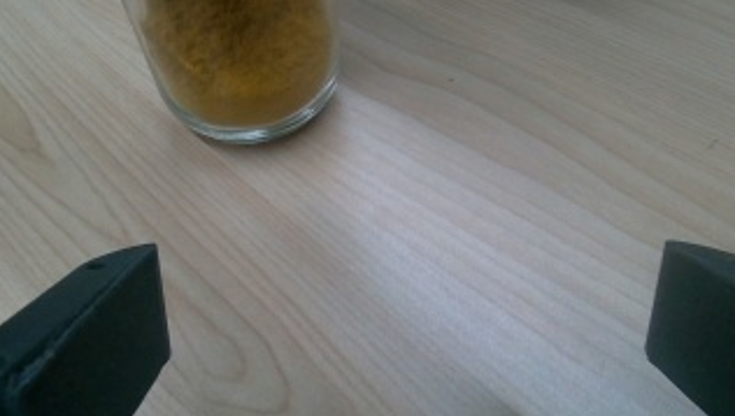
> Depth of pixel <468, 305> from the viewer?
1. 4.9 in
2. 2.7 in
1. 4.9 in
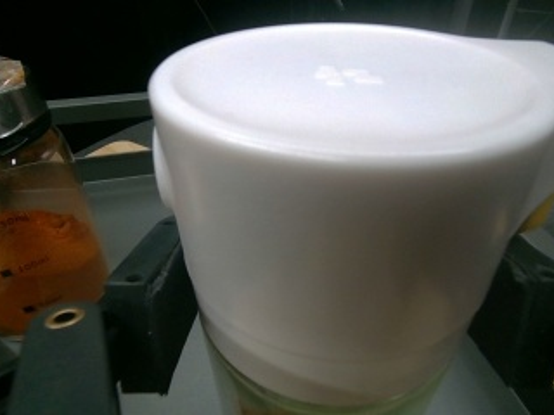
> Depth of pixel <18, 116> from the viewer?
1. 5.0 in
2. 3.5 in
1. 5.0 in
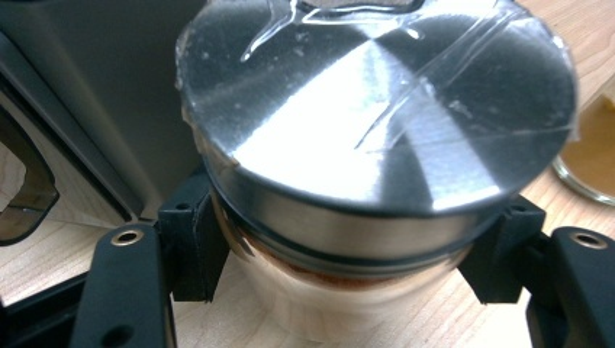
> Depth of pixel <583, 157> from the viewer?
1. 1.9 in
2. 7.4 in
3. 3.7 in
2. 7.4 in
